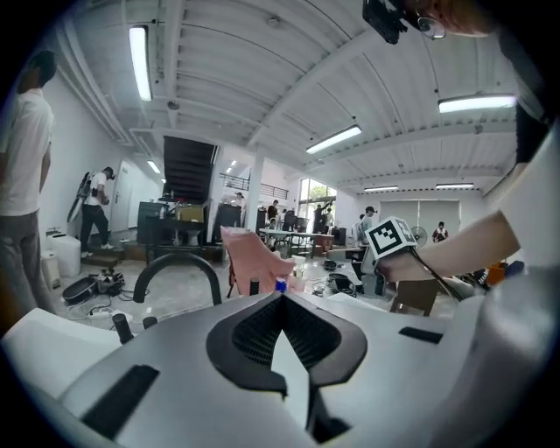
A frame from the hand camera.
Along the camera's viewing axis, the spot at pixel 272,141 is 2.90 metres out.
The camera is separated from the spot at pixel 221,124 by 2.26 metres.
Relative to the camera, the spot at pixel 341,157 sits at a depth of 2.88 metres.
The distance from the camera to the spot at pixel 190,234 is 2.56 metres.
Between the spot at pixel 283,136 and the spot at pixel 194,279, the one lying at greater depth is the spot at pixel 283,136.
